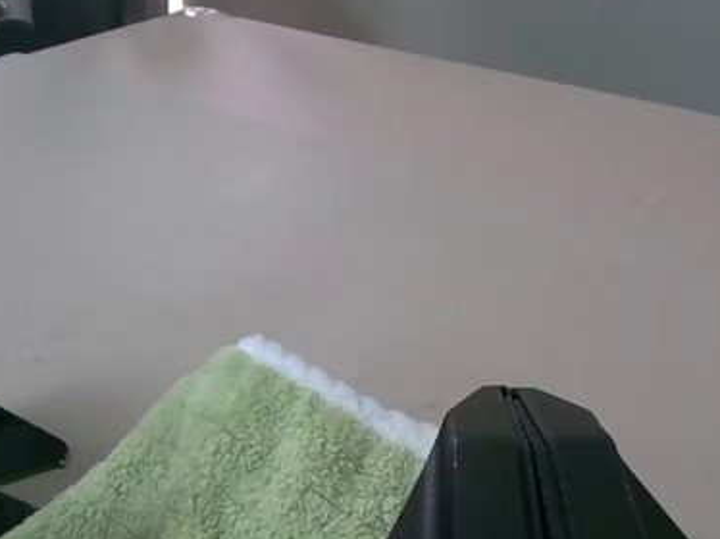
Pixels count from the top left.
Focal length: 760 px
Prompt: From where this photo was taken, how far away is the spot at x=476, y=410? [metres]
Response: Around 0.082 metres.

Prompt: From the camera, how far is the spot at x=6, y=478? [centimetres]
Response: The camera is 20.1 centimetres from the spot at x=6, y=478.

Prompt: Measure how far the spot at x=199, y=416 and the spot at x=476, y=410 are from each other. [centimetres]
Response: Around 14.3 centimetres.

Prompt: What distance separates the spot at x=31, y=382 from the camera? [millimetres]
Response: 281 millimetres or so.

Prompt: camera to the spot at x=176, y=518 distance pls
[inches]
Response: The camera is 7.5 inches from the spot at x=176, y=518.

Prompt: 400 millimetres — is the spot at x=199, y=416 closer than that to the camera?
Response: Yes

